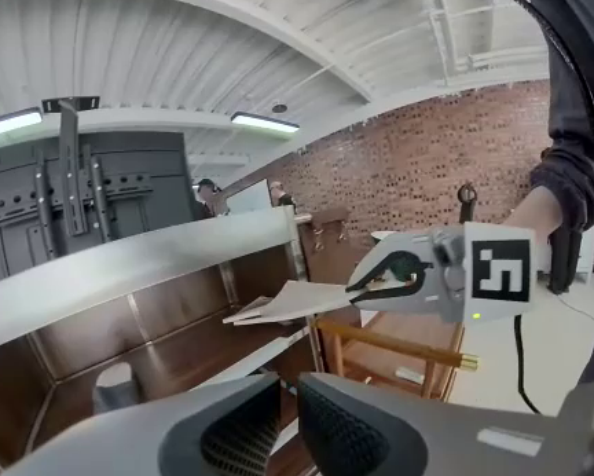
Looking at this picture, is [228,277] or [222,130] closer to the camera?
[228,277]

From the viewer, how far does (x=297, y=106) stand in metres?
3.287

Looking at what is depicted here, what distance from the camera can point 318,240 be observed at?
55.4 cm

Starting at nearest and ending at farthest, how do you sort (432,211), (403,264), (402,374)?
(403,264), (402,374), (432,211)

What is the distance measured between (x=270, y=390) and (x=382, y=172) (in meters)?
3.602

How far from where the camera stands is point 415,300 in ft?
0.670

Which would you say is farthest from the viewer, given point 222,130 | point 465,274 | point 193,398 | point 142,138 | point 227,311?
point 222,130

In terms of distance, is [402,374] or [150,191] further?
[150,191]

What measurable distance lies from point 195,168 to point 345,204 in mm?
3443

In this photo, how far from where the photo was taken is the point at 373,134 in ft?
10.489

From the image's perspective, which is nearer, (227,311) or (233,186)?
(227,311)

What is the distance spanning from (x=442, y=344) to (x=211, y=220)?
660 mm

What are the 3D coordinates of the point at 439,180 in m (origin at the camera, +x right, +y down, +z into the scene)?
(2.030, -0.880, 2.699)

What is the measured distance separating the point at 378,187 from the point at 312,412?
3599 mm

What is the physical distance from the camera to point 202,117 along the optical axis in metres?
2.786

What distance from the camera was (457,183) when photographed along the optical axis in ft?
8.353

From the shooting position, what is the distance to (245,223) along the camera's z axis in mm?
383

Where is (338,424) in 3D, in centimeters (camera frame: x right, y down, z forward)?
(1.8, 7.5, 6.3)

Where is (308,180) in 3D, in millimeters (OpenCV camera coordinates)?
(234, -1145, 4171)

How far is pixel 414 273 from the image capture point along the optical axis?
0.221 metres

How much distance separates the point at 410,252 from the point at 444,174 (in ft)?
10.717

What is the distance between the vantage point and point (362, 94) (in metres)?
2.849

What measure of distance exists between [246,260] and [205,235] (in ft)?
1.131
